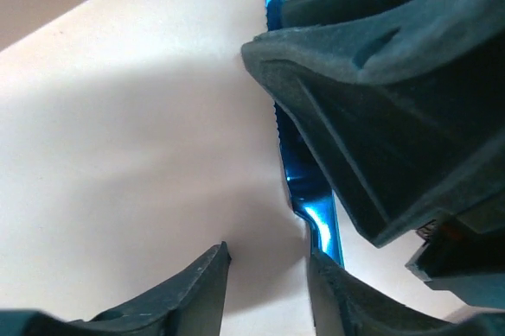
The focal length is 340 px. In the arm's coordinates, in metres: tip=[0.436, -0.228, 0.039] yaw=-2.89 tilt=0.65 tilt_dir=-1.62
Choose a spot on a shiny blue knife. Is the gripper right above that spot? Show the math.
Shiny blue knife: at (312, 200)
Where the gripper would land: (265, 249)
Gap right in the image ≈ 0.019 m
Gap up in the image ≈ 0.023 m
Image right, in the arm's axes = (cos(yaw), sin(yaw)) = (cos(-2.89), sin(-2.89)) = (-0.969, -0.249)
Image up, in the arm's axes = (-sin(yaw), cos(yaw)) = (0.249, -0.969)
Move = gap right · image right + gap up · image up = 0.019 · (-0.969, -0.249) + 0.023 · (0.249, -0.969) = (-0.013, -0.027) m
New position = tip + move = (0.436, -0.228) + (-0.013, -0.027) = (0.423, -0.255) m
Length of the move = √((-0.013)² + (-0.027)²) = 0.030 m
Lined up (within 0.02 m)? 0.030 ≥ 0.02, so no
